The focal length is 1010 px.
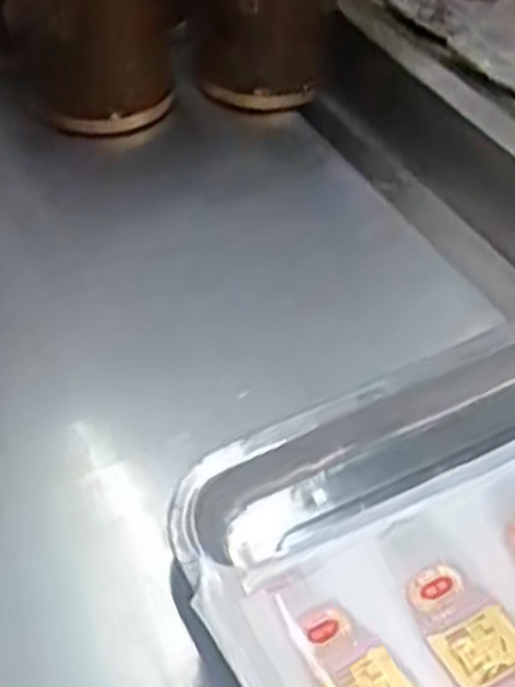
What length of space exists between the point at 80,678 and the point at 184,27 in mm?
456

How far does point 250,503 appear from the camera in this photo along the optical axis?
0.410 meters

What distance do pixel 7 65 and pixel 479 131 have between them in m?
0.319

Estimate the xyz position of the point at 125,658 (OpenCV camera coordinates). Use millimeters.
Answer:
(-49, 116, 374)

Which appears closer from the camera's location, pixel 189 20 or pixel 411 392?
pixel 411 392

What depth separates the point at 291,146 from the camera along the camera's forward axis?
0.631m

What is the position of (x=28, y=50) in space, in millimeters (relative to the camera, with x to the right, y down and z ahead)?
(-152, -194, 661)

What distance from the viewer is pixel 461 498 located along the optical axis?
41.9cm

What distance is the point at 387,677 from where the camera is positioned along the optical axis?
36.5 cm

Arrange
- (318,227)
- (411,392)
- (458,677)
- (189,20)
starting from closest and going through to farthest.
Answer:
(458,677)
(411,392)
(318,227)
(189,20)

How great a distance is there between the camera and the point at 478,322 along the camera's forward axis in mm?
528

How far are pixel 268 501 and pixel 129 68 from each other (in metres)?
0.388

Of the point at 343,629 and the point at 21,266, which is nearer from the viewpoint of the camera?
the point at 343,629

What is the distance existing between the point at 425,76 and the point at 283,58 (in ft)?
0.330

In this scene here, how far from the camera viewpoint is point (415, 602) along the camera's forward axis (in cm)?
38.6

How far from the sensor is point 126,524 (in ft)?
1.359

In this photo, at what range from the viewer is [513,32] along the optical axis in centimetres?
67.4

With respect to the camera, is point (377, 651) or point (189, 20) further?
point (189, 20)

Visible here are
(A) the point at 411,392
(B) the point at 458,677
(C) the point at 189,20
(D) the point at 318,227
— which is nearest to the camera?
(B) the point at 458,677

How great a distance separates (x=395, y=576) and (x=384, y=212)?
252mm

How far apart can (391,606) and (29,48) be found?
45.2 cm

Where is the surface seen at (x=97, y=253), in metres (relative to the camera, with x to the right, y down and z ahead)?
(-0.090, -0.051, 0.562)

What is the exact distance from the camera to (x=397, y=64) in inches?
22.92
